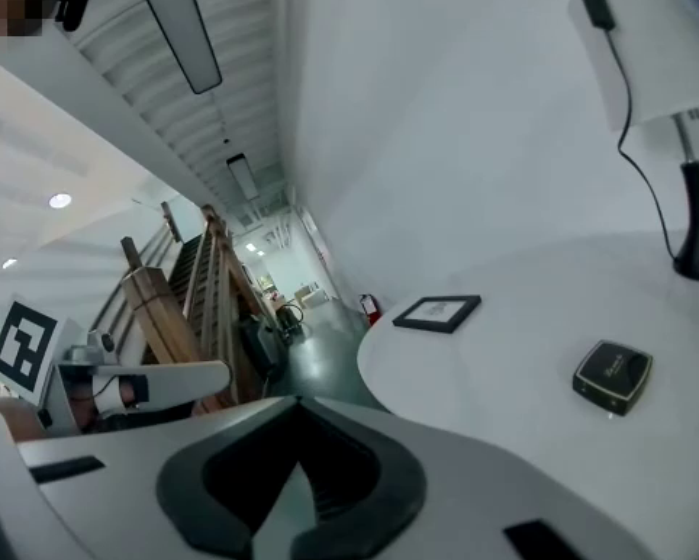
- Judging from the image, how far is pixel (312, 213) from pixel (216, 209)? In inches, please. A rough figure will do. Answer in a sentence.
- The real-world distance between pixel (312, 213) and pixel (216, 209) is approximately 64 inches.
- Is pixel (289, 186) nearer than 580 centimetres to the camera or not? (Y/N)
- Y
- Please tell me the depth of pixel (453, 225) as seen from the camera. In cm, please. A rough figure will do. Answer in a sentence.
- The range from the camera to pixel (453, 225) is 83 centimetres.
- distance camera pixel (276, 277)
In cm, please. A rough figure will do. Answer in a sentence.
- The range from the camera to pixel (276, 277) is 443 centimetres.
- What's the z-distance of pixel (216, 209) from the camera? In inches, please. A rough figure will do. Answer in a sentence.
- Pixel (216, 209) appears at a camera distance of 120 inches.
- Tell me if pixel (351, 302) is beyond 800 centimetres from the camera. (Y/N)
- N
